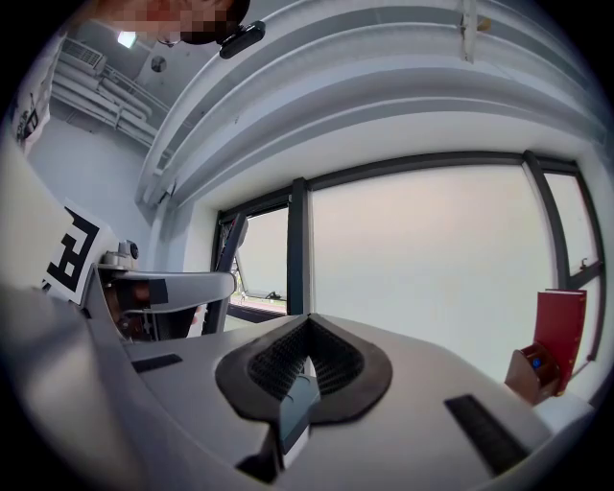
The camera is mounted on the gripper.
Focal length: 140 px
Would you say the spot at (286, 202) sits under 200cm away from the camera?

yep

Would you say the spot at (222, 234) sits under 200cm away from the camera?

yep

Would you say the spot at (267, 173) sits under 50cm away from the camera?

nope

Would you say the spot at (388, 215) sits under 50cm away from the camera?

nope

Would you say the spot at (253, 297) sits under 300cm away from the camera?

yep

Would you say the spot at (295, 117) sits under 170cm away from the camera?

yep

